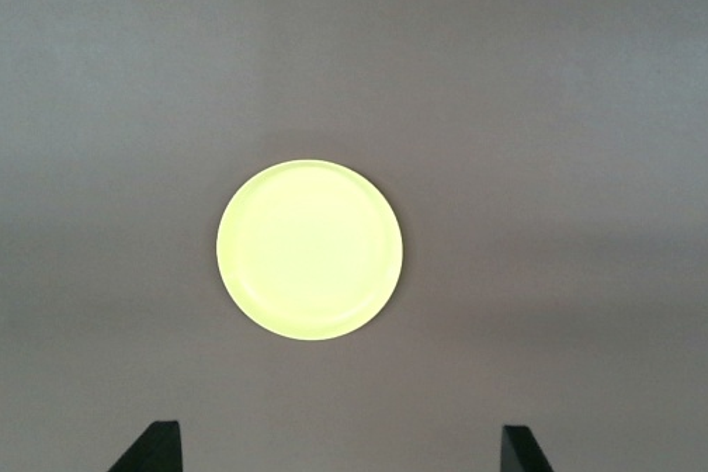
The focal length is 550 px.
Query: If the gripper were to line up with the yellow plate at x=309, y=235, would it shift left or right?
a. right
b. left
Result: b
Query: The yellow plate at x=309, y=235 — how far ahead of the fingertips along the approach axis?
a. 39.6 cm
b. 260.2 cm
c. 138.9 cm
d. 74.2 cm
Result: a
